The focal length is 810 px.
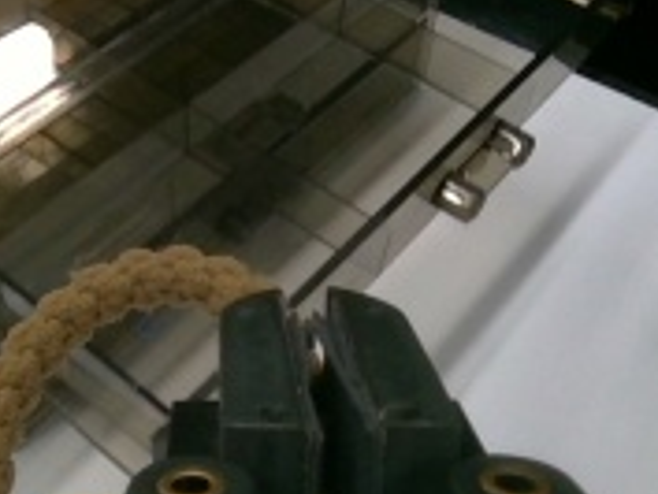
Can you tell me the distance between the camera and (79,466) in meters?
0.237

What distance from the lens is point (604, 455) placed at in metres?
0.257

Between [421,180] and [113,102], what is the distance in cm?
7.8

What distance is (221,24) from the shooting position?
0.222 metres

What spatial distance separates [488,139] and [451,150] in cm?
2.3

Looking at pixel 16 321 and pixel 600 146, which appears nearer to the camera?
pixel 16 321

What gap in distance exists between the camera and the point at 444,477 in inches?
3.10

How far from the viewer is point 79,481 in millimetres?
234

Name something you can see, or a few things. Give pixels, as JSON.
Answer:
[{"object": "braided rope ring", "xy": [27, 377]}]

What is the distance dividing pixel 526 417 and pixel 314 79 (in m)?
0.129

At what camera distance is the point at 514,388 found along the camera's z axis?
27.0cm

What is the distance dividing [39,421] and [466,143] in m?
0.153

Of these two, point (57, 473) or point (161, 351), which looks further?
point (161, 351)

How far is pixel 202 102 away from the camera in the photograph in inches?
8.90

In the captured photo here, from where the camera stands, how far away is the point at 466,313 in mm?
289

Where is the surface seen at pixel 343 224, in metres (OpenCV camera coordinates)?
(0.004, -0.008, 0.312)

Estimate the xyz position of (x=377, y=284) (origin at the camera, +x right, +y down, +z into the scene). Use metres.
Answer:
(0.016, 0.014, 0.295)

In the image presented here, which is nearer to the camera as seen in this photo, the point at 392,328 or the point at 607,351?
the point at 392,328
